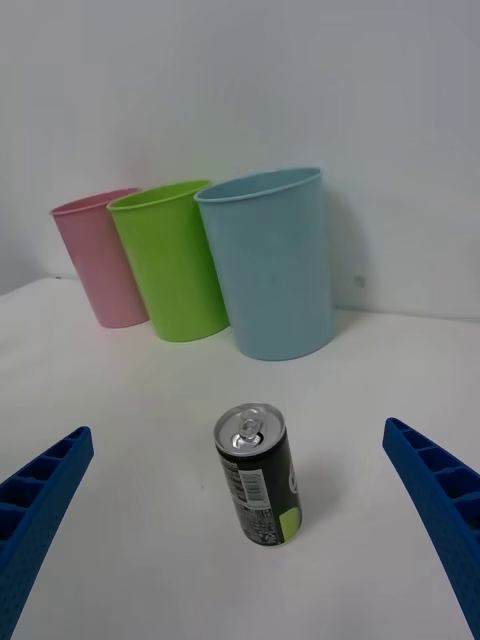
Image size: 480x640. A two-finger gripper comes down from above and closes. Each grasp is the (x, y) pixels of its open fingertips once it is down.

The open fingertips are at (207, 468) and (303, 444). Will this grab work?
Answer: Yes

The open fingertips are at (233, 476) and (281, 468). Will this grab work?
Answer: No

